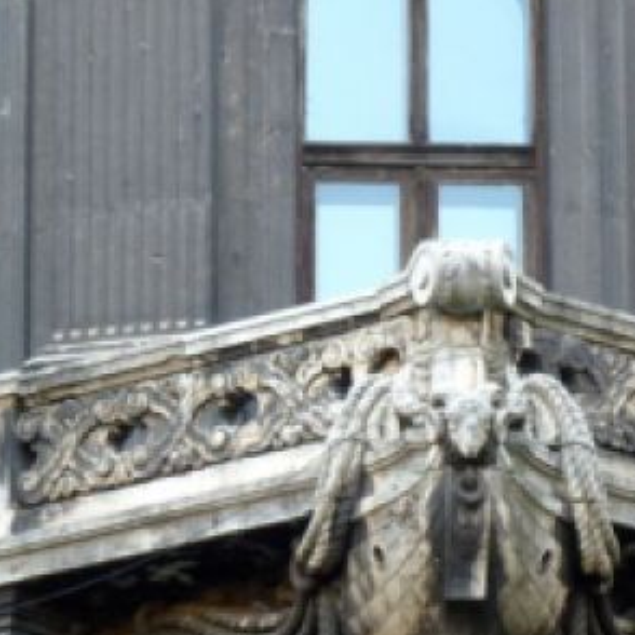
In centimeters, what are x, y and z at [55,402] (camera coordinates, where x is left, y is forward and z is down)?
(127, 1899, 41)

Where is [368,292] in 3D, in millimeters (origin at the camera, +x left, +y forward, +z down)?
(-230, 17764, -113)

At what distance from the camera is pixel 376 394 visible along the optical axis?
1739cm

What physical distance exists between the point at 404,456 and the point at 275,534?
1.10 metres

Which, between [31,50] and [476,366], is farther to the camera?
[31,50]

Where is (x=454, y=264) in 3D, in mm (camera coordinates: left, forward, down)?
(-603, 17209, -233)

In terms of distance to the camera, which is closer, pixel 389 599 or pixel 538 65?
pixel 389 599

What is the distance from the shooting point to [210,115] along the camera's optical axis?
20214 mm

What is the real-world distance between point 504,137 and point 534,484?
12.0 feet

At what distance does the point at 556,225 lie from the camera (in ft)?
66.1

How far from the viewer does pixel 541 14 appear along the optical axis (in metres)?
20.6

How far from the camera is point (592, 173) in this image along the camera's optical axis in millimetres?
20221

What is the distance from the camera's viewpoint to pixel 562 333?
59.5 feet

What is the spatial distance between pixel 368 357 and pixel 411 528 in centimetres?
103

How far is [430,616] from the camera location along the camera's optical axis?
57.0 feet

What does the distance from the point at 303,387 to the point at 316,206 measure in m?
2.42

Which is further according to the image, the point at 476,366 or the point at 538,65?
the point at 538,65

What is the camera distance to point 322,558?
17.4m

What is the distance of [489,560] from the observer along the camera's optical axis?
17135 mm

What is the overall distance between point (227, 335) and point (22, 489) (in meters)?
1.35

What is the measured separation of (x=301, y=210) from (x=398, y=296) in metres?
2.77
